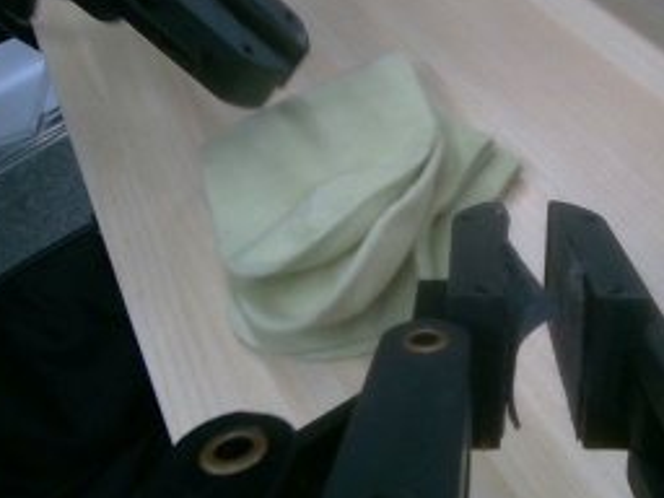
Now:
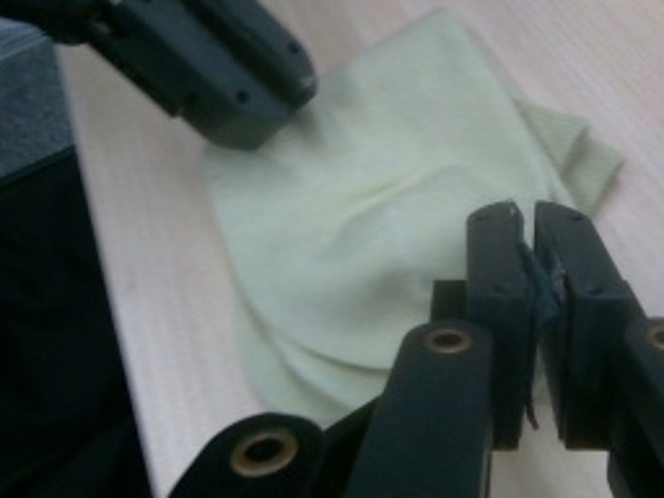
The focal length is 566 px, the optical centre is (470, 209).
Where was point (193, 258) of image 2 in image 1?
[186, 267]
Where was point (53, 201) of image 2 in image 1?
[66, 265]
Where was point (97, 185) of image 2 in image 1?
[107, 224]
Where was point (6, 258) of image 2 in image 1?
[30, 315]
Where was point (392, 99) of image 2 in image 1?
[331, 130]
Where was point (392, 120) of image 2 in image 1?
[332, 145]
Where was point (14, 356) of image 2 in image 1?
[42, 392]
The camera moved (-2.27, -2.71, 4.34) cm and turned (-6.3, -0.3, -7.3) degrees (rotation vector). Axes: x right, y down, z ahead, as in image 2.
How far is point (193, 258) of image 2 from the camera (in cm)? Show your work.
In image 1: (186, 267)
Lens distortion: small
With the camera's turn undone = (186, 267) rotated by (6.3, 0.3, 7.3) degrees = (189, 169)
Shift in y = 169 - 258 = -89 px
Pixels from centre = 169 - 209 = -40 px
Depth = (focal length · move down - pixels from centre · move ahead) / shift = (566 · (-2.71) - (-40) · 4.34) / (-89) = (-1533.86 - (-173.6)) / (-89) = -1360.26 / (-89) = 15.3 cm
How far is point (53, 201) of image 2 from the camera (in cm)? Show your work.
In image 1: (66, 265)
Lens distortion: small
With the camera's turn undone = (66, 265) rotated by (6.3, 0.3, 7.3) degrees = (71, 151)
Shift in y = 151 - 201 = -50 px
Pixels from centre = 151 - 209 = -58 px
Depth = (focal length · move down - pixels from centre · move ahead) / shift = (566 · (-2.71) - (-58) · 4.34) / (-50) = (-1533.86 - (-251.72)) / (-50) = -1282.14 / (-50) = 25.6 cm
